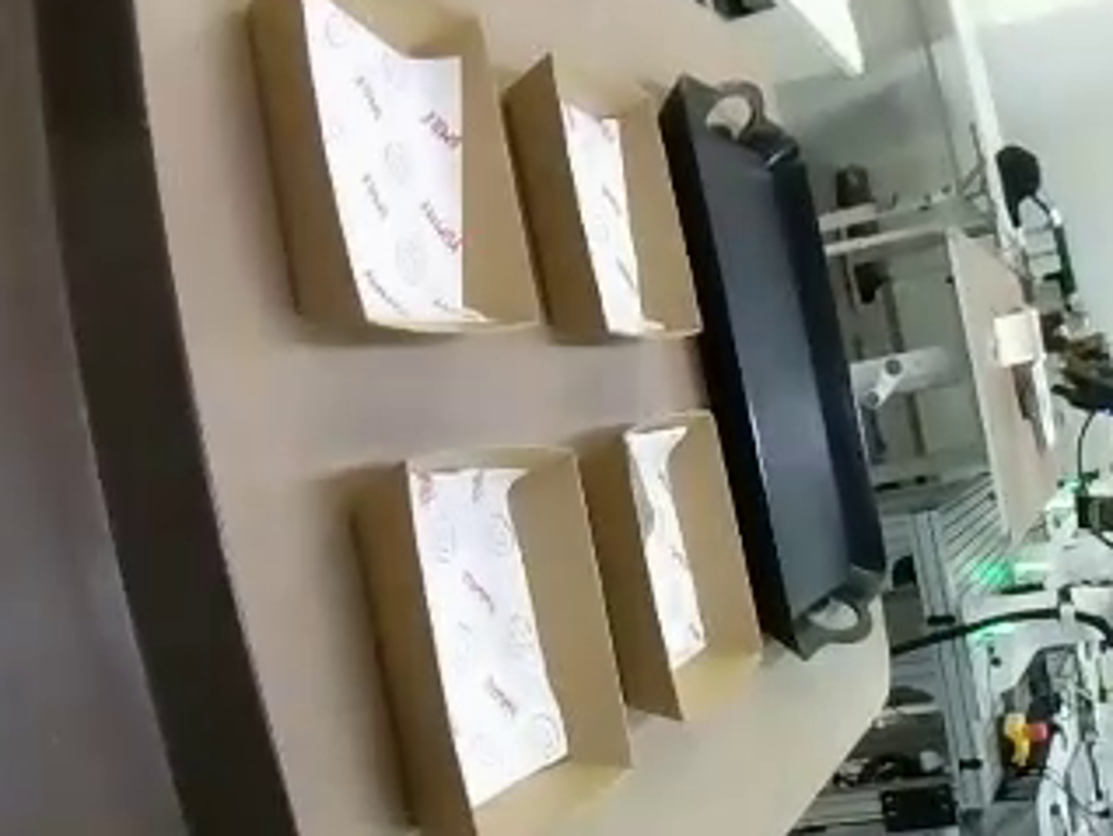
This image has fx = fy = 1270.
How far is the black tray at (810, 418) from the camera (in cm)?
93.4
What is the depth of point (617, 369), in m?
0.657
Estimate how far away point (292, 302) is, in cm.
41.4
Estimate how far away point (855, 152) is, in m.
4.084
